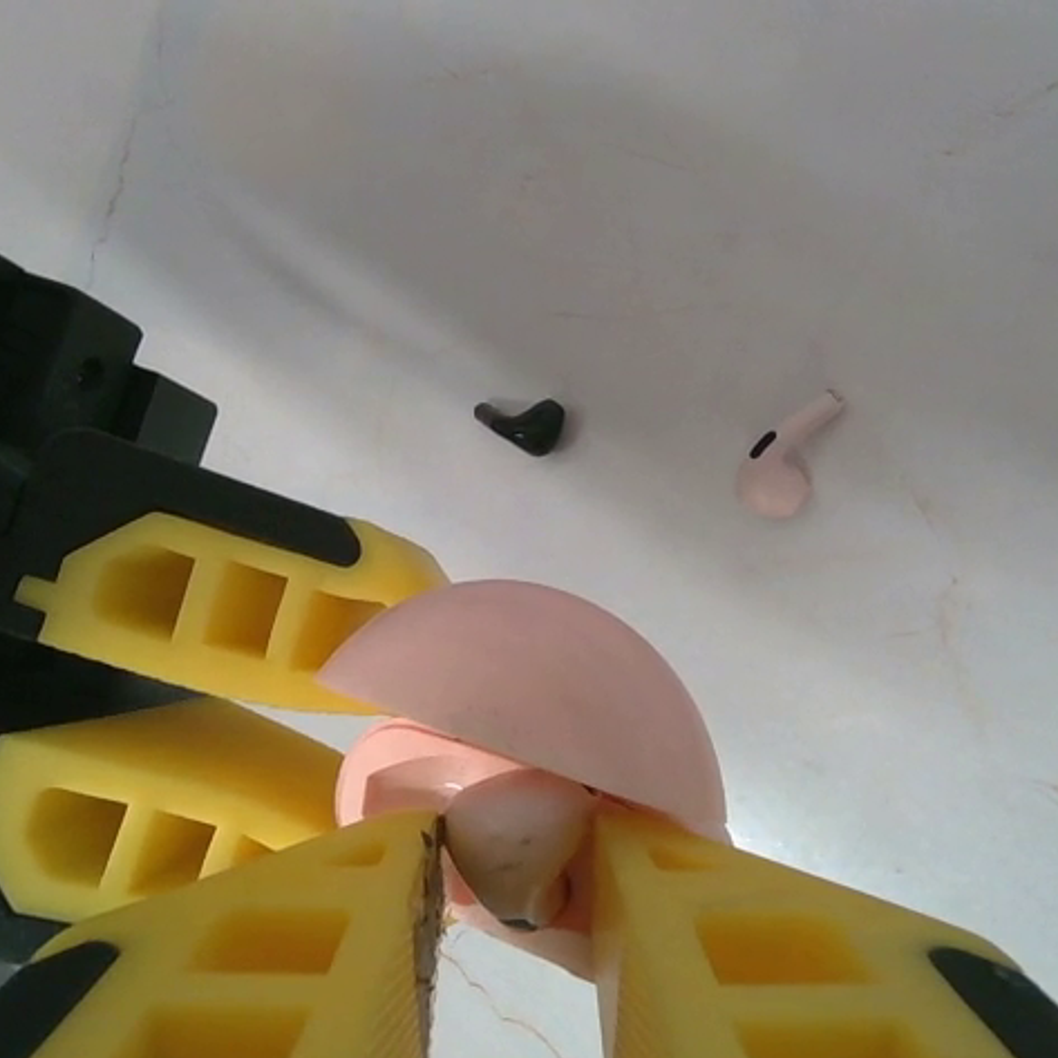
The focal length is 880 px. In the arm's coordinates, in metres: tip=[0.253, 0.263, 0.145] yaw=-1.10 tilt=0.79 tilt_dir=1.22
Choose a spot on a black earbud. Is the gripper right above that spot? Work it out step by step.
Black earbud: at (522, 423)
Where the gripper would land: (518, 852)
Offset right in the image ≈ -0.081 m
Offset up in the image ≈ 0.078 m
Image right, in the arm's axes = (cos(yaw), sin(yaw)) = (cos(-1.10), sin(-1.10)) = (0.454, -0.891)
Image up, in the arm's axes = (-sin(yaw), cos(yaw)) = (0.891, 0.454)
Move = offset right · image right + offset up · image up = -0.081 · (0.454, -0.891) + 0.078 · (0.891, 0.454) = (0.033, 0.108) m
New position = tip + move = (0.253, 0.263) + (0.033, 0.108) = (0.286, 0.371) m
Distance to move = √(0.033² + 0.108²) = 0.113 m
Lined up (within 0.02 m)? 0.113 ≥ 0.02, so no
